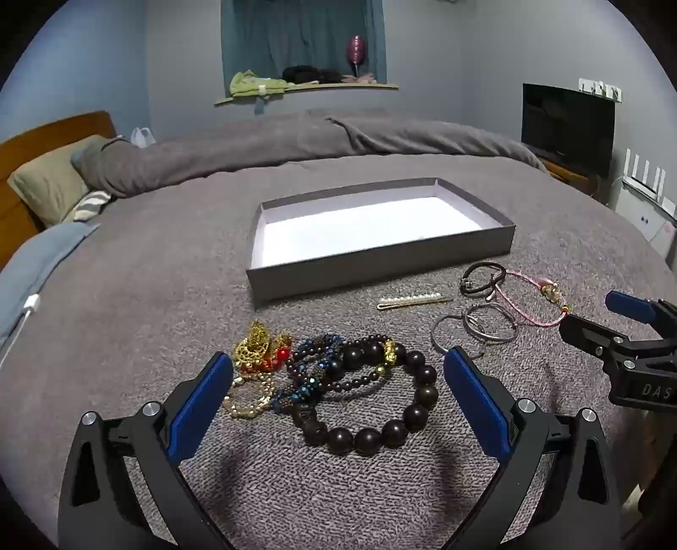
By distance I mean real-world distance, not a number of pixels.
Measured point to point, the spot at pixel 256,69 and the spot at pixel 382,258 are 108.3 in apart.
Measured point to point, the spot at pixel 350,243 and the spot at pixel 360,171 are 13.5 in apart.
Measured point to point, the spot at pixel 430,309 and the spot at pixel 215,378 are 6.7 in apart.
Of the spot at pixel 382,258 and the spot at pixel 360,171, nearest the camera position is the spot at pixel 382,258.
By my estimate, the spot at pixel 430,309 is 8.1 in from the camera.
